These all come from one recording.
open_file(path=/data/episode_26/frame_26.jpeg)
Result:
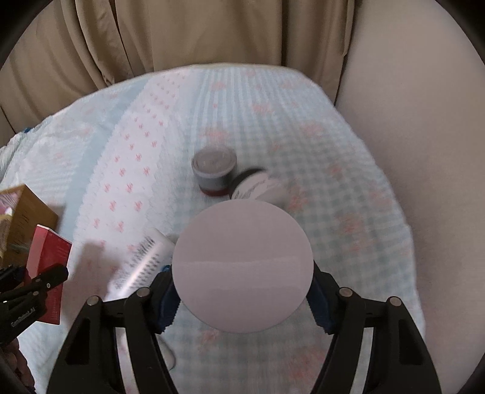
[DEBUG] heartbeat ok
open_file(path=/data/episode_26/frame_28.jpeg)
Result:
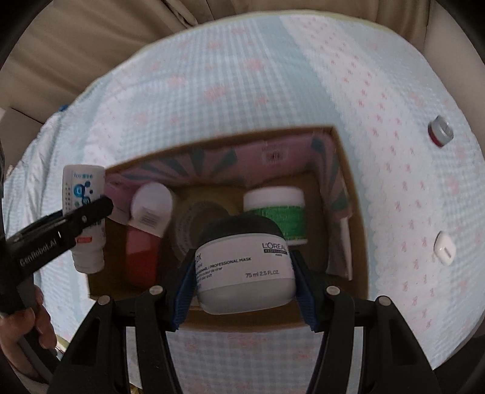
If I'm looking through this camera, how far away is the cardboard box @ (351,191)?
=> 13.7 cm
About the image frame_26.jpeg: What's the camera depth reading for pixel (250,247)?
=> 8.5 cm
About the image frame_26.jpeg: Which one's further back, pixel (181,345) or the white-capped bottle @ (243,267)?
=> Pixel (181,345)
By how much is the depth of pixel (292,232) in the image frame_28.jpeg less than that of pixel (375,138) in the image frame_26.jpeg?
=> 23.6 cm
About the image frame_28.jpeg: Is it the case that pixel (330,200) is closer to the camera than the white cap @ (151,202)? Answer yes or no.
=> Yes
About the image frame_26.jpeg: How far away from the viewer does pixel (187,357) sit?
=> 12.8 cm
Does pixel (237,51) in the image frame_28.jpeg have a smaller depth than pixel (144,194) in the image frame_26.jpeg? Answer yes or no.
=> No
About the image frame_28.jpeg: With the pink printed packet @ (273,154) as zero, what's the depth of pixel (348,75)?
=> 5.9 cm
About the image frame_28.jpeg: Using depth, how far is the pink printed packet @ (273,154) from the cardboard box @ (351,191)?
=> 8.9 cm
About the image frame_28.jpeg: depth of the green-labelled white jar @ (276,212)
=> 18.6 cm
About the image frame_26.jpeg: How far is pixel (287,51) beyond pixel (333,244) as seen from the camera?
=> 32.8 cm
